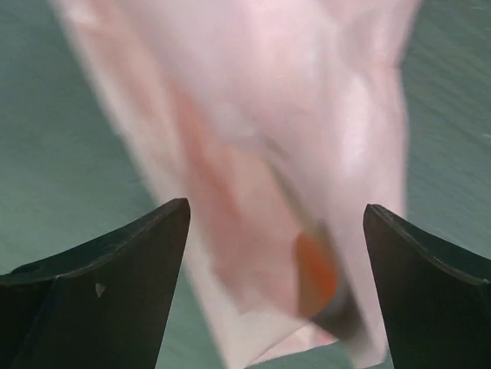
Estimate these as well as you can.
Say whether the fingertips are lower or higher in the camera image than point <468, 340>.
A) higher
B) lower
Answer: A
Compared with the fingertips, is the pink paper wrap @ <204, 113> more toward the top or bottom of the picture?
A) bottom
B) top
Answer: B
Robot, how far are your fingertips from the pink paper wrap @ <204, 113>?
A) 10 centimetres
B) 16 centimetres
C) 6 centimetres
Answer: A
